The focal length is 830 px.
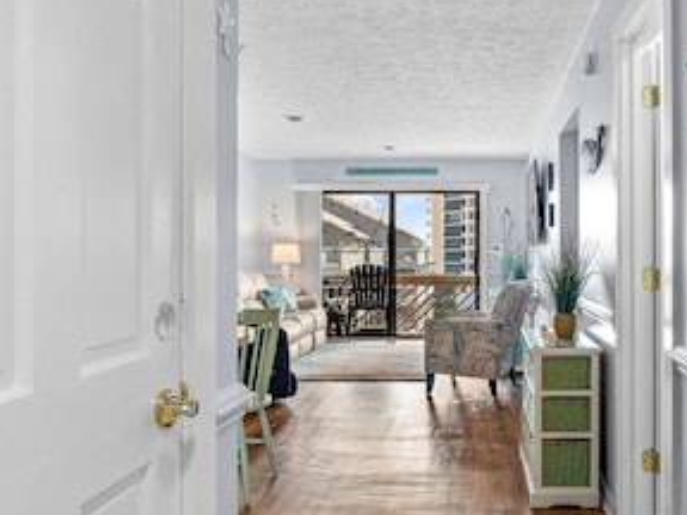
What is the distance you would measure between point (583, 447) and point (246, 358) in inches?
65.1

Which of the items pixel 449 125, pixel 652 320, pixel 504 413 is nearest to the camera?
pixel 652 320

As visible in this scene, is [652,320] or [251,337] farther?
[251,337]

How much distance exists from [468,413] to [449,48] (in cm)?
255

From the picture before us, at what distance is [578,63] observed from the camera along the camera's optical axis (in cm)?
470

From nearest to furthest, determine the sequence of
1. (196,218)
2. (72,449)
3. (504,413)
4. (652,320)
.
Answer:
(72,449)
(196,218)
(652,320)
(504,413)

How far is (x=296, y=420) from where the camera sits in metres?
5.76

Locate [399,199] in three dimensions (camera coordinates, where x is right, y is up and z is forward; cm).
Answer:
(76, 77, 1091)

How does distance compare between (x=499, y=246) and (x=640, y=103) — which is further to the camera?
(x=499, y=246)

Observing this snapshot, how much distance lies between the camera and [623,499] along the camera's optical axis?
324cm

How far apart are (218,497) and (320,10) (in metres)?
3.11

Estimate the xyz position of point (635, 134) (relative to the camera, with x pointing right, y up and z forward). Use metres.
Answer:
(1.20, 0.51, 3.27)

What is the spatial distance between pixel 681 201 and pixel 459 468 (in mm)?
2439

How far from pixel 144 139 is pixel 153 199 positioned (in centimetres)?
9

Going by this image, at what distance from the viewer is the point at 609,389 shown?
3.49 metres

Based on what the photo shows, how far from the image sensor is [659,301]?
319 cm

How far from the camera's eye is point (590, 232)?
14.0 feet

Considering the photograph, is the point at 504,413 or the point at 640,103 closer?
the point at 640,103

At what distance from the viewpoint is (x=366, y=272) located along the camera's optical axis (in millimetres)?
11063

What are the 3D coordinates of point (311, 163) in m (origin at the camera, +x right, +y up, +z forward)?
(-0.36, 1.18, 10.61)

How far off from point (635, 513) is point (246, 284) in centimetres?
651

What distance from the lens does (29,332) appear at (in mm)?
1055

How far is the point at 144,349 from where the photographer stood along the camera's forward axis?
136cm
